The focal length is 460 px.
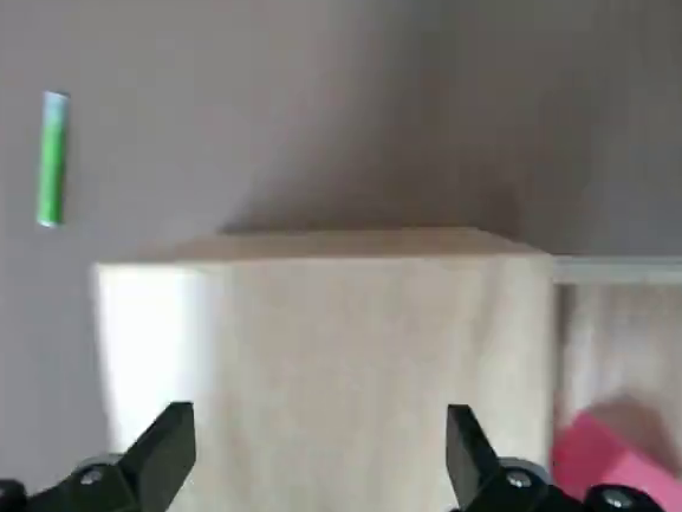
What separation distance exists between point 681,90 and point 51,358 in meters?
0.700

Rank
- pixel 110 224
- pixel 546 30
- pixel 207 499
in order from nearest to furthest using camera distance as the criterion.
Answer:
pixel 207 499, pixel 546 30, pixel 110 224

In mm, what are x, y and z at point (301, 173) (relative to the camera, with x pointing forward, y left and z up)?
(461, 39, 83)

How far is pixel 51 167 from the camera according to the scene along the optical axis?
0.468m

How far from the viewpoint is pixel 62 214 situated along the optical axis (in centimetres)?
47.8

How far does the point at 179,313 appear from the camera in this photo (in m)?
0.269

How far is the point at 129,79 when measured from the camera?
0.457 meters

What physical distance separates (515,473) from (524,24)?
44.9 centimetres

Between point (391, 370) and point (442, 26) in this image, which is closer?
point (391, 370)

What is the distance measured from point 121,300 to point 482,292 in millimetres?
210

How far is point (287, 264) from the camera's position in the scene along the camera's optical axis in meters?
0.265

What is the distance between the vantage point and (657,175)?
0.443 metres

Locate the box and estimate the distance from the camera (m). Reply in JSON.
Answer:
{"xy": [345, 352], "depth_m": 0.268}

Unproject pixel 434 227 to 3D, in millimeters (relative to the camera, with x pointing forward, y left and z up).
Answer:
(458, -93, 28)

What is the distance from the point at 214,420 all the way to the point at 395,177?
0.285 meters

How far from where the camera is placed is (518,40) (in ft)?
1.425

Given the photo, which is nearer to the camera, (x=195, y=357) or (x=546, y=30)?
(x=195, y=357)

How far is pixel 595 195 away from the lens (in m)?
0.449
